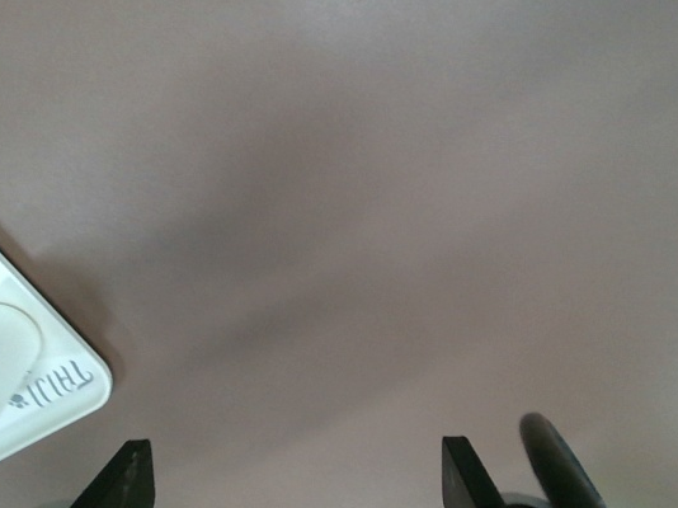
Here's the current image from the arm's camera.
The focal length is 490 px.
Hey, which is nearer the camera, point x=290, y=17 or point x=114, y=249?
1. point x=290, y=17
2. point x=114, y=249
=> 1. point x=290, y=17
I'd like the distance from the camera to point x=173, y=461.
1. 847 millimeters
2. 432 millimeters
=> 2. 432 millimeters
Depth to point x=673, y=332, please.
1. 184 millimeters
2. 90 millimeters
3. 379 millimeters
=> 3. 379 millimeters
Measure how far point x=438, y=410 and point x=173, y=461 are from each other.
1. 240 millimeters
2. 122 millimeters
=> 1. 240 millimeters
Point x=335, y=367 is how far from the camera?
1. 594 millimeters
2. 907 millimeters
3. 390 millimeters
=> 3. 390 millimeters
